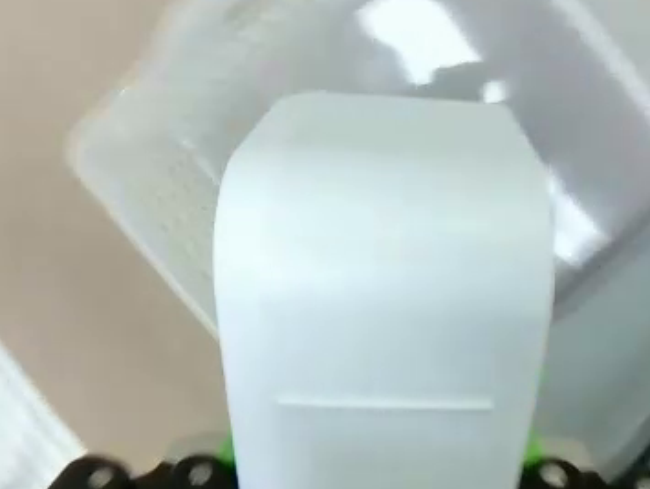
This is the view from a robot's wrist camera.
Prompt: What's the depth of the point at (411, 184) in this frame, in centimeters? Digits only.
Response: 8.5

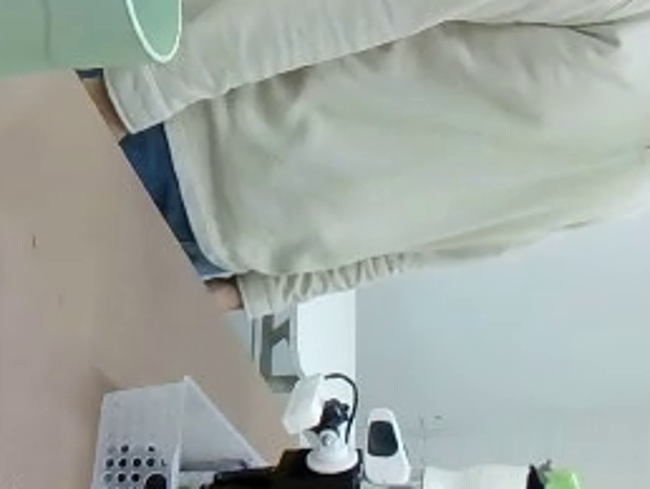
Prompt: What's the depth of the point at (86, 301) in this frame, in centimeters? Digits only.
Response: 70.1

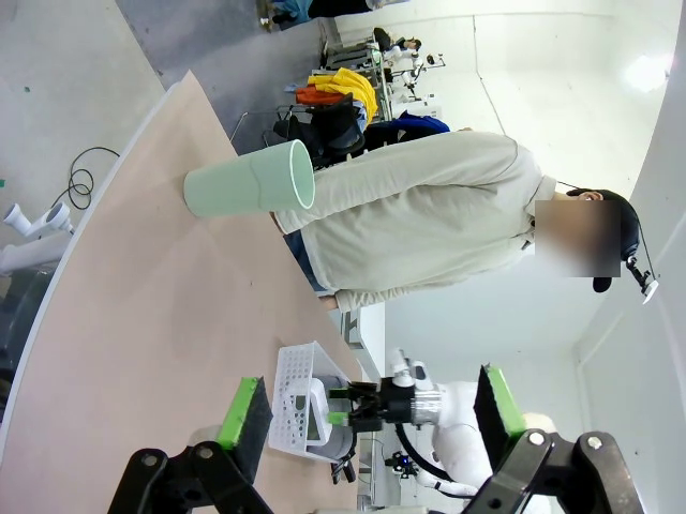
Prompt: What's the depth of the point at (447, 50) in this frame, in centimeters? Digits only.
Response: 464.3

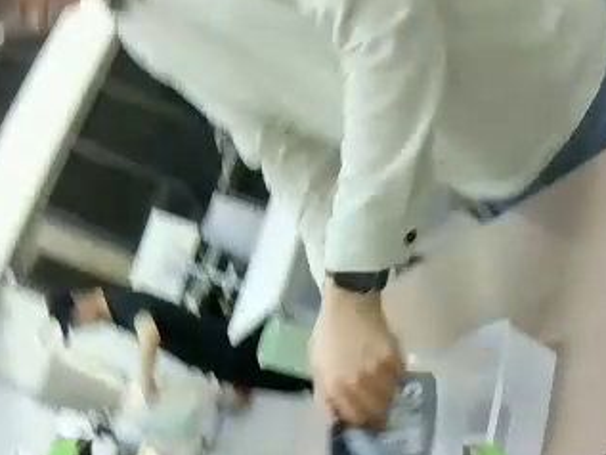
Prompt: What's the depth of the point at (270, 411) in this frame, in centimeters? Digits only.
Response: 424.9

